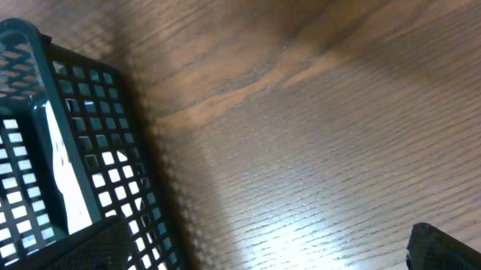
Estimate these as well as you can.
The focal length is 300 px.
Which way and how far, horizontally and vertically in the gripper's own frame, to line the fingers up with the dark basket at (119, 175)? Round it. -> Left: 10 centimetres, then down: 4 centimetres
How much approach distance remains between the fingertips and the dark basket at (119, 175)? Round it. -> 10 centimetres
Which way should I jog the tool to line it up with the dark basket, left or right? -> Left
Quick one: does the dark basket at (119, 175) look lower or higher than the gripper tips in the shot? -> Higher
